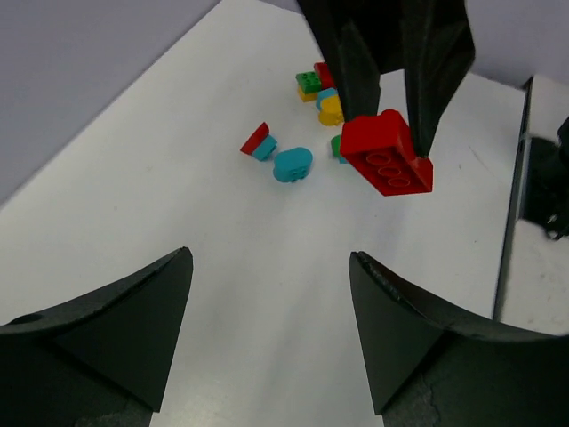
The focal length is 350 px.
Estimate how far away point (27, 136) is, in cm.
49.8
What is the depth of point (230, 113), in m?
0.626
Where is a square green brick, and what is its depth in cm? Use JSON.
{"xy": [308, 80], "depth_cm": 62.8}
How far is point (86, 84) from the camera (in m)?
0.558
